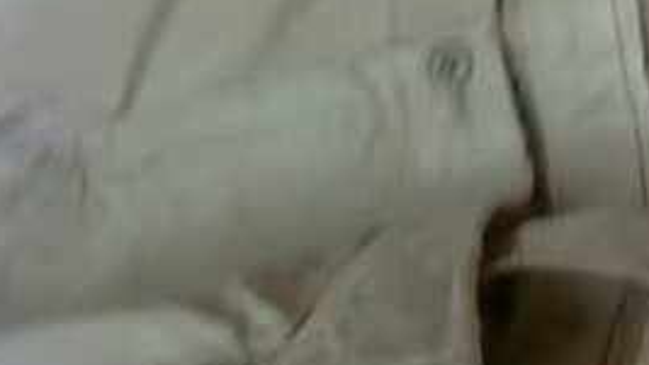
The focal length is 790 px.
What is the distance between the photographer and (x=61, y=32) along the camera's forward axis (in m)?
0.372

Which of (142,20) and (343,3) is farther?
(142,20)

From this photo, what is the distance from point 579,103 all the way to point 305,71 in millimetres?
108

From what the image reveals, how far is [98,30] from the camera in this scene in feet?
1.183

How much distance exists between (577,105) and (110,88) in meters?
0.204

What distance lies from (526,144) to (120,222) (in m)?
0.192

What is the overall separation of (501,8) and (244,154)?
12.4 centimetres

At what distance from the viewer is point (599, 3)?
25.2cm

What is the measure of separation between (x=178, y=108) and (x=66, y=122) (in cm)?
6.5

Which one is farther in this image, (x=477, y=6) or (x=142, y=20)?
(x=142, y=20)

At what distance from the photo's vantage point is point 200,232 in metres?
0.353

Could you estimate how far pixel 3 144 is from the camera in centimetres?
40.8

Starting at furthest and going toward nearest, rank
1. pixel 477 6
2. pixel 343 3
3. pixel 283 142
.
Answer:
1. pixel 283 142
2. pixel 343 3
3. pixel 477 6

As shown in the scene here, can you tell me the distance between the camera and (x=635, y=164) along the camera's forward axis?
10.20 inches

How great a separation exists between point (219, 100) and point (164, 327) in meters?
0.103

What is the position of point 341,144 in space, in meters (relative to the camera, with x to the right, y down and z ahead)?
(0.008, -0.015, 0.308)

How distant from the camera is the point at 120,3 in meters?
0.351

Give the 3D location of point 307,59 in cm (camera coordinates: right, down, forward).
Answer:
(-0.5, -4.7, 30.9)

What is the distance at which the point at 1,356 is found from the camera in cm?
41.1

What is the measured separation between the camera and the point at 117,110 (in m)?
0.364

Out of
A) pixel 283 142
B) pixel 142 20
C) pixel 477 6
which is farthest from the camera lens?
pixel 142 20

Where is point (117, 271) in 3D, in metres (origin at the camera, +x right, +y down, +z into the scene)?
(-0.089, 0.039, 0.378)
